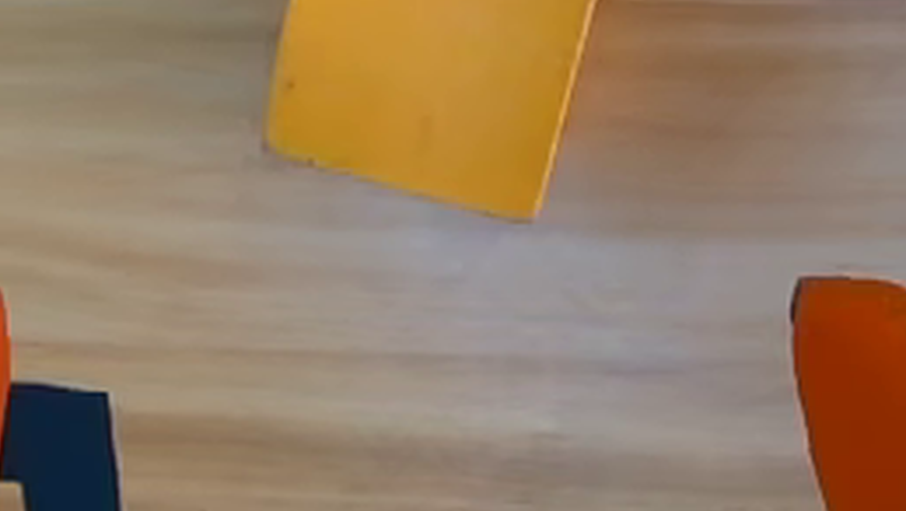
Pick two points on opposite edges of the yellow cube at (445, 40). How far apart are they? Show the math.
Physical span ≈ 3.9 cm
Edges: (292, 0), (576, 75)
Span in the image = √((576 − 292)² + (75 − 0)²) = 294 px
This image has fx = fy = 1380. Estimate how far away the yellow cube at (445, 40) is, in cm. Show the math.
Depth = focal length × physical span / span in the image = 1380 × 3.9 / 294 = 18.3 cm
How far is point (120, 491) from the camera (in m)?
0.26
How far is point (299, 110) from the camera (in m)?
0.19
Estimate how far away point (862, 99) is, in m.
0.21
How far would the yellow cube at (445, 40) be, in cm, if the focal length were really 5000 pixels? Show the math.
Depth = focal length × physical span / span in the image = 5000 × 3.9 / 294 = 66.3 cm
